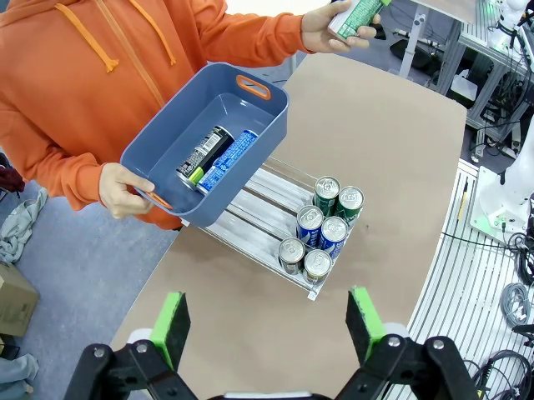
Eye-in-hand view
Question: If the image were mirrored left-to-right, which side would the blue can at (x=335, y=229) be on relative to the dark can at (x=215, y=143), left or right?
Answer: Left.

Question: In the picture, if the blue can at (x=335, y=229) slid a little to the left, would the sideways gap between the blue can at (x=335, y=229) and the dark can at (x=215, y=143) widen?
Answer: No.

